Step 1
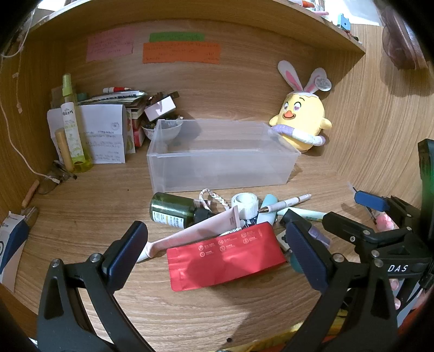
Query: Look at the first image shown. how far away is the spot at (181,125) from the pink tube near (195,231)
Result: About 257 mm.
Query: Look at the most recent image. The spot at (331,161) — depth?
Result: About 417 mm.
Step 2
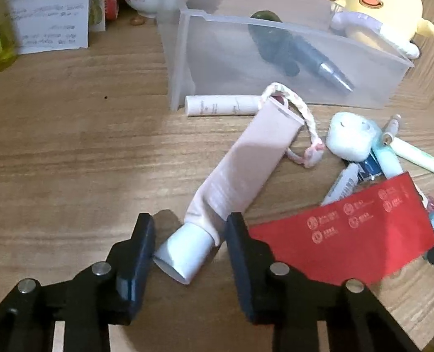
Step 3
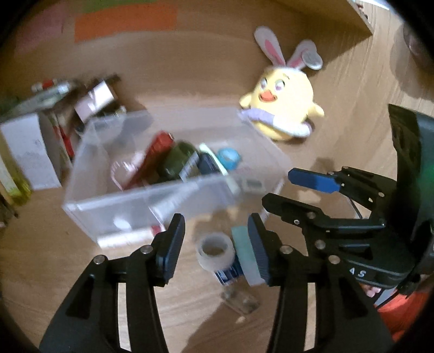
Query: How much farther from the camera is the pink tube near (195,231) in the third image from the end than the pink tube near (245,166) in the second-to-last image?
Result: 35 mm.
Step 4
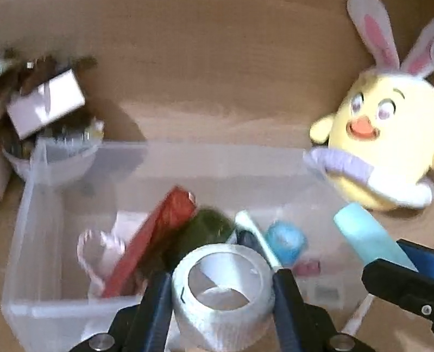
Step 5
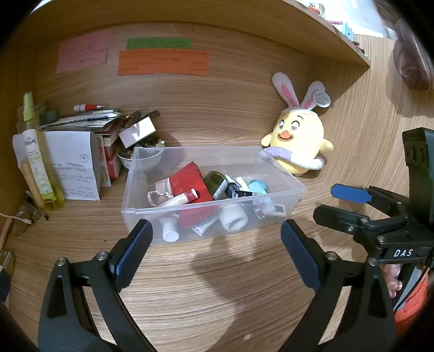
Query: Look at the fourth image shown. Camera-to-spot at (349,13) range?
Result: About 372 mm.
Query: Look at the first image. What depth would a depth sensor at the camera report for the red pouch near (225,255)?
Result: About 166 mm.
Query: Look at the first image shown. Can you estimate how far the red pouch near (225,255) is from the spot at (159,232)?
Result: About 96 mm.
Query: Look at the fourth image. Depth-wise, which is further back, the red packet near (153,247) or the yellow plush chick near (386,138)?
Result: The yellow plush chick.
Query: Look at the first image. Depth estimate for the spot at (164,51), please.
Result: About 333 mm.
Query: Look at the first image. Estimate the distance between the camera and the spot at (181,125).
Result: About 359 mm.
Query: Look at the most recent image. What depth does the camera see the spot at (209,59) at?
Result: About 324 mm.
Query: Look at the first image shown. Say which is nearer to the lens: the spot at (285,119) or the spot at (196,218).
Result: The spot at (196,218).
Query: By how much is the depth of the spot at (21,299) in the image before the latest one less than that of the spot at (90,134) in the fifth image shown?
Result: 50 mm.
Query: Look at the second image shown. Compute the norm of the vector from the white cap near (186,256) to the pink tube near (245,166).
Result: About 62 mm.
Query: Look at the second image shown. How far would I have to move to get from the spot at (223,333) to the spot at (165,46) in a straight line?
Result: About 233 mm.
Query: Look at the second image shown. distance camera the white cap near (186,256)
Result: About 109 mm.
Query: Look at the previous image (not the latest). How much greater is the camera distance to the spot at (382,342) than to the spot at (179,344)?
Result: About 37 mm.
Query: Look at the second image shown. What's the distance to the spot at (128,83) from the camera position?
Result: About 197 mm.
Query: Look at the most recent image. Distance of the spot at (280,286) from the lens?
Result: About 170 mm.
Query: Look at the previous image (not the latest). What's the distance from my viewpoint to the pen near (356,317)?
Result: About 259 mm.
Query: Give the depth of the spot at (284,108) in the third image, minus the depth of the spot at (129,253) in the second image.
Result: 212 mm.
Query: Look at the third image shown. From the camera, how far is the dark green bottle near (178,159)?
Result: About 211 mm.
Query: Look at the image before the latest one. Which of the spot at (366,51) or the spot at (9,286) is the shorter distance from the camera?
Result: The spot at (9,286).
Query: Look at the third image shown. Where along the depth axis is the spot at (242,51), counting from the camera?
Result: About 311 mm.
